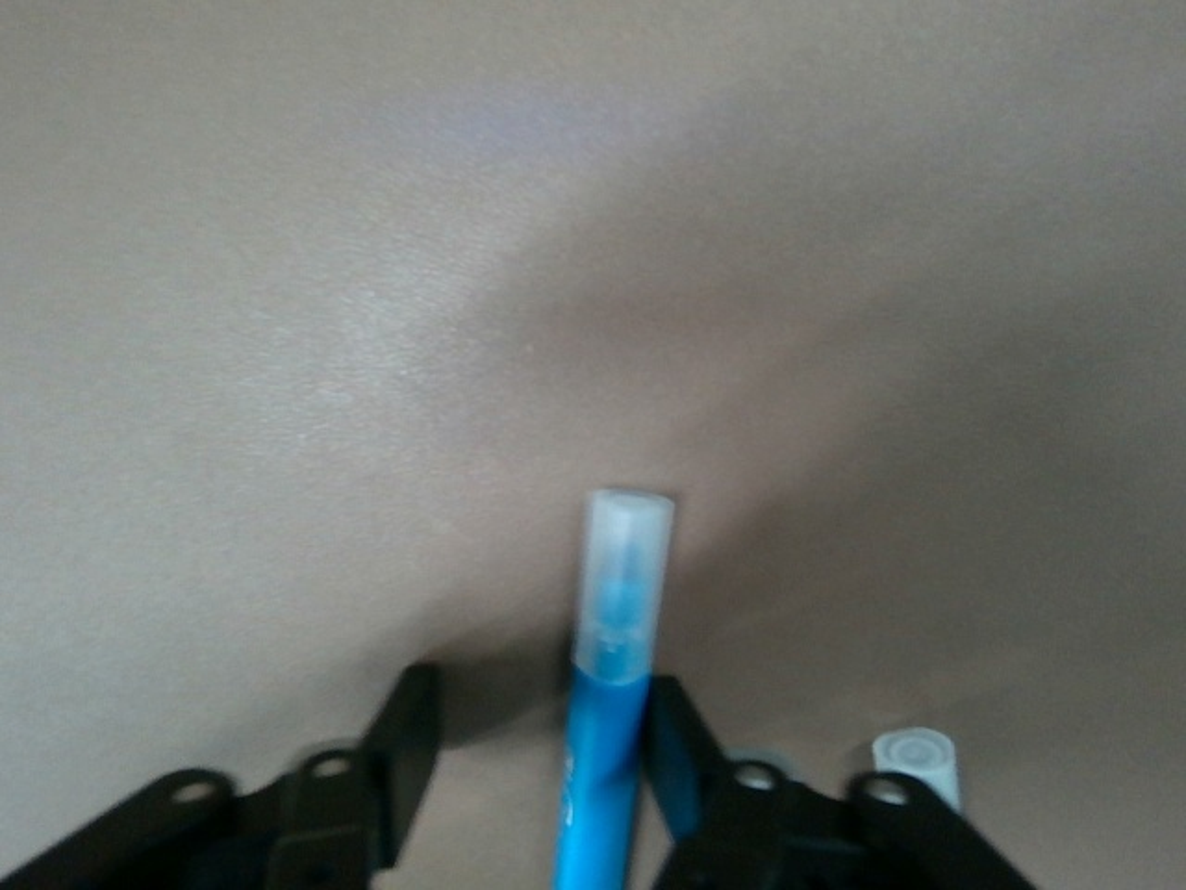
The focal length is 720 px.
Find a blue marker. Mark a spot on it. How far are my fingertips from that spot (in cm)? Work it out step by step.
Where the fingertips would meet: pixel (550, 709), depth: about 16.4 cm
Blue marker: pixel (627, 523), depth: about 13.9 cm
Forward = object depth - fingertip depth = 13.9 - 16.4 = -2.5 cm
Right of the fingertips: about 1.6 cm
Down from the fingertips: about -4.5 cm
Distance = sqrt(forward^2 + right^2 + down^2) = sqrt((-2.5)^2 + 1.6^2 + (-4.5)^2) = 5.4 cm
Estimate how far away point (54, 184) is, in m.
0.141
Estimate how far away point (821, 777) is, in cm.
15.2
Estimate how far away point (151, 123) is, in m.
0.138
